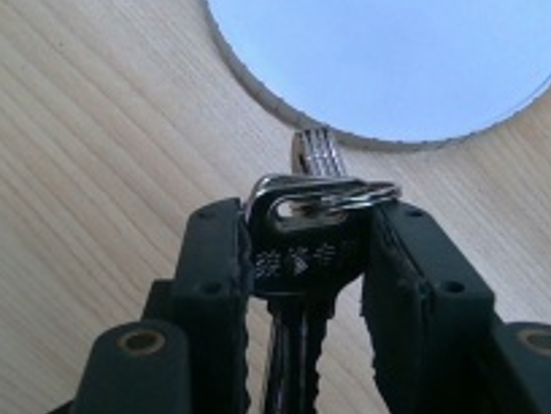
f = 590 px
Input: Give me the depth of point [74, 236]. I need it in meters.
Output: 0.234 meters
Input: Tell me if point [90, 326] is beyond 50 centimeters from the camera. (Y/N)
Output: N
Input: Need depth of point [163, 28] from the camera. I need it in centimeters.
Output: 24.7 centimeters
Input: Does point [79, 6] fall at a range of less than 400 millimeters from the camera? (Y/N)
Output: Y
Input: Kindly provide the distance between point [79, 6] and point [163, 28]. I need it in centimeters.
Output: 3.7 centimeters
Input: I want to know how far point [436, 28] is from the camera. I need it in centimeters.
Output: 24.6 centimeters
